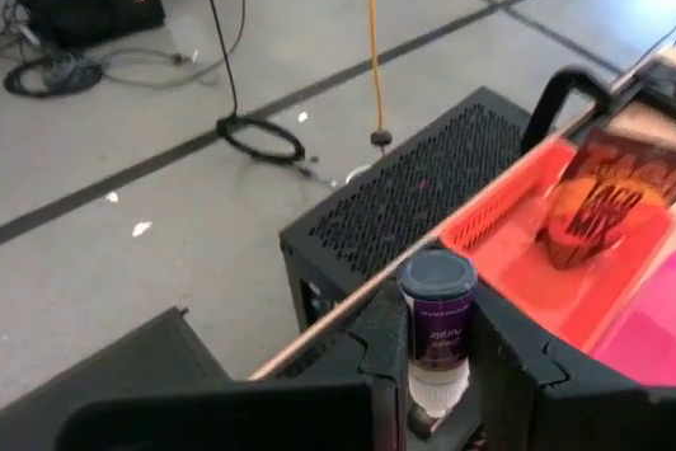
Suppose a fan blew on the taco mix packet seen at (629, 175) from the side that faces away from the centre of the picture. Which way would it get pushed, right or left? Return JSON.
Answer:
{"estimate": "left"}
To move the orange basket seen at (569, 299) off the picture by the shortest route, should it be slid left or right? Return JSON.
Answer:
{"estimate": "right"}
